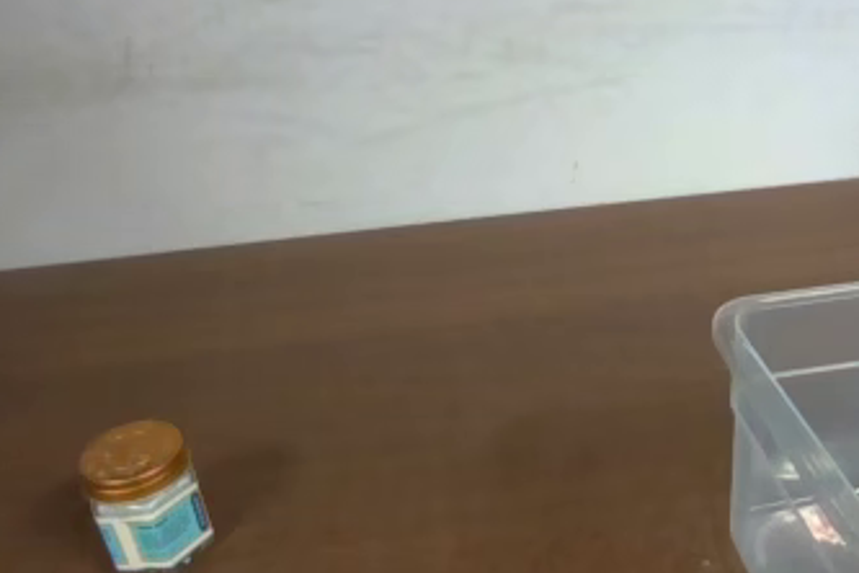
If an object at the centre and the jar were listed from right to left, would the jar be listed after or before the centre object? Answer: after
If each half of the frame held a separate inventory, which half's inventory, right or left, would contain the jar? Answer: left
